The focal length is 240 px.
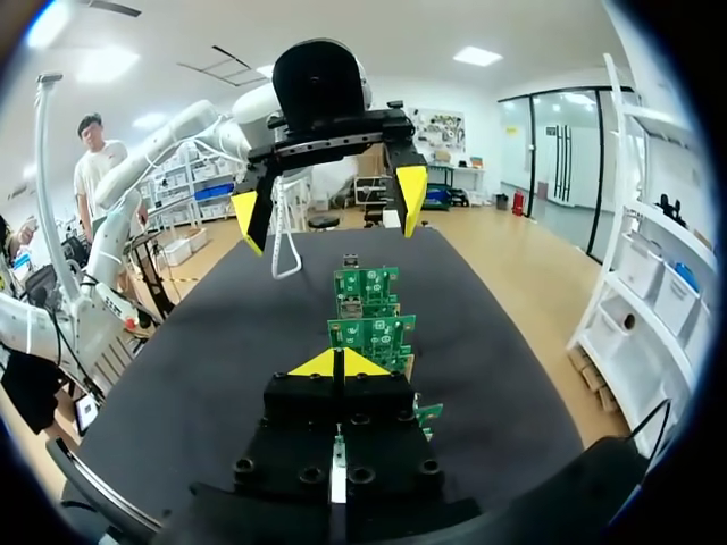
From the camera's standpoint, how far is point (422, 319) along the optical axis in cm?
37.7

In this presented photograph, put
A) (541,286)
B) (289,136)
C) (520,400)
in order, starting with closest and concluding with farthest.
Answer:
1. (289,136)
2. (520,400)
3. (541,286)

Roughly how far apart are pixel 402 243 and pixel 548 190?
165.58 inches

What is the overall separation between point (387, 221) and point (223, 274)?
228.6 centimetres

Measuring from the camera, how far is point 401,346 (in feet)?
0.607

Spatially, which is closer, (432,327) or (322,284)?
(432,327)

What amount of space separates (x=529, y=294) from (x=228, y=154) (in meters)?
2.094

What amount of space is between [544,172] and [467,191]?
5.385 ft

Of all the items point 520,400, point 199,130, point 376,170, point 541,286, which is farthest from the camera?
point 376,170

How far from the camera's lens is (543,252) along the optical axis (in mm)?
2126

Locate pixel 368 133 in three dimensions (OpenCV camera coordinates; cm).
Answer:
(1.6, -10.4, 16.9)

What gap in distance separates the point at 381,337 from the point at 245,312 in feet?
1.068

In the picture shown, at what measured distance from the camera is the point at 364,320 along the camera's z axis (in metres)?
0.175

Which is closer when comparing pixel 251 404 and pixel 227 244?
pixel 251 404

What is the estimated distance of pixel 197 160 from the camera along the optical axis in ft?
12.542

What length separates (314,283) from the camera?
0.504m

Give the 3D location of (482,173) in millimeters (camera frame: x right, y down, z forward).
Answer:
(2709, -1857, 4066)

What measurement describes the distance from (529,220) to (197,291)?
443.0 cm

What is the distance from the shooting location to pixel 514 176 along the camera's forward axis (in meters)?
3.749

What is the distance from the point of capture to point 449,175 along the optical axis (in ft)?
13.089

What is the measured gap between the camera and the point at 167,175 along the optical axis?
3884 millimetres

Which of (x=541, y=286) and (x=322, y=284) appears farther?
(x=541, y=286)

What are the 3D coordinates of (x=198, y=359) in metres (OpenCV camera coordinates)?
(-0.238, 0.150, 0.306)
